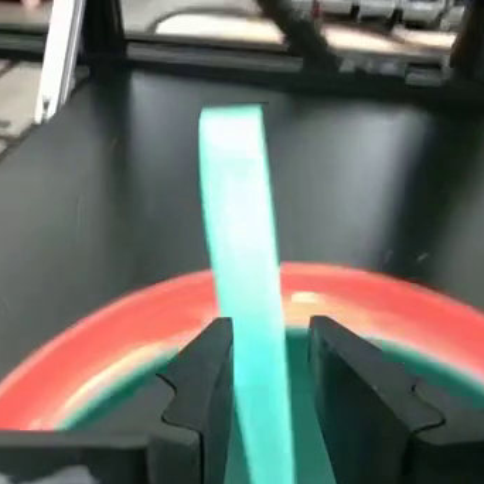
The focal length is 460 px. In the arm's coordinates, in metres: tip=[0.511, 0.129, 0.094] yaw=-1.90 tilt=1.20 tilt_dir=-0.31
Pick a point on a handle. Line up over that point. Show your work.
Handle: pixel (259, 412)
Where the gripper would land: (269, 334)
Error right in the image ≈ -0.003 m
Error up in the image ≈ -0.016 m
Image right, in the arm's axes = (cos(yaw), sin(yaw)) = (cos(-1.90), sin(-1.90)) = (-0.323, -0.946)
Image up, in the arm's axes = (-sin(yaw), cos(yaw)) = (0.946, -0.323)
Move = error right · image right + error up · image up = -0.003 · (-0.323, -0.946) + (-0.016) · (0.946, -0.323) = (-0.014, 0.008) m
Goal = tip + move = (0.511, 0.129) + (-0.014, 0.008) = (0.497, 0.137) m
Length of the move = √((-0.014)² + 0.008²) = 0.016 m
Lined up already (within 0.02 m)? 0.016 < 0.02, so yes
